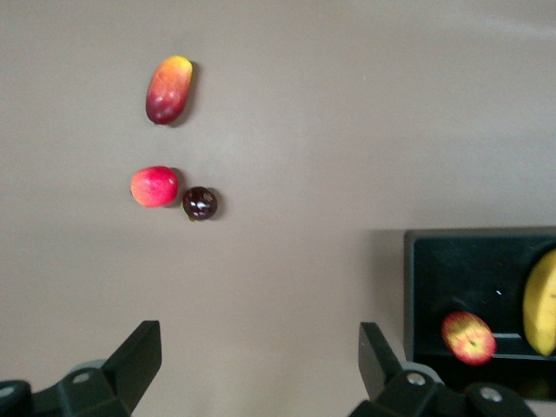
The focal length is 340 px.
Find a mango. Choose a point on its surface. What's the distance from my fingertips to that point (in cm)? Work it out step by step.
Where the fingertips would meet: at (259, 339), depth ≈ 16.4 cm
Mango: at (168, 87), depth ≈ 56.0 cm
Ahead = object depth − fingertip depth = 56.0 − 16.4 = 39.6 cm
Right of the fingertips ≈ -17.7 cm
Down from the fingertips ≈ -27.1 cm
Distance = √(ahead² + right² + down²) = √(39.6² + (-17.7)² + (-27.1)²) = 51.1 cm
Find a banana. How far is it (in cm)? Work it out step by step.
Pixel: (539, 297)
Opposite edges: (539, 261), (539, 353)
Size in pixels = 353 − 261 = 92 px
Physical size ≈ 14.2 cm
Distance = focal length × physical size ÷ size in pixels = 340 × 14.2 ÷ 92 = 52.5 cm
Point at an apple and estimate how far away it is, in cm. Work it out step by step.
Pixel: (467, 336)
Opposite edges: (452, 351), (485, 324)
Size in pixels = √((485 − 452)² + (351 − 324)²) = 43 px
Physical size ≈ 6.5 cm
Distance = focal length × physical size ÷ size in pixels = 340 × 6.5 ÷ 43 = 51.4 cm
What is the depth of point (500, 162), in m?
0.536
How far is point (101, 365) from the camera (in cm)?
11.6
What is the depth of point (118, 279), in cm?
67.7
